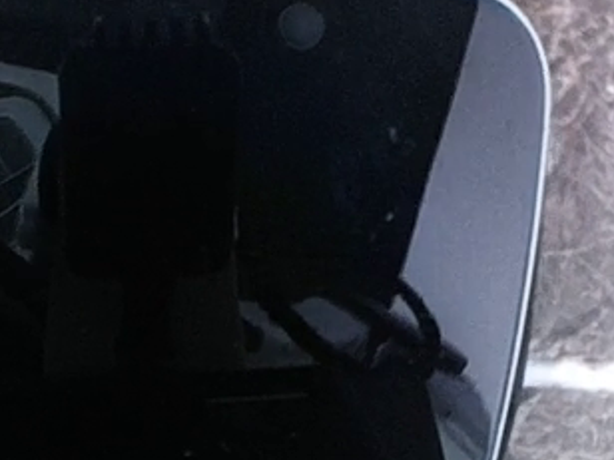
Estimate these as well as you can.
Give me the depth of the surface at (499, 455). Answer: Roughly 89 mm.
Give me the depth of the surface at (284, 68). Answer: Roughly 77 mm.
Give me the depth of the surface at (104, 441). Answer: Roughly 77 mm.
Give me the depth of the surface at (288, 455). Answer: Roughly 81 mm.
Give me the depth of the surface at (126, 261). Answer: Roughly 75 mm.
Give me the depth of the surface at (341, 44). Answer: Roughly 78 mm.
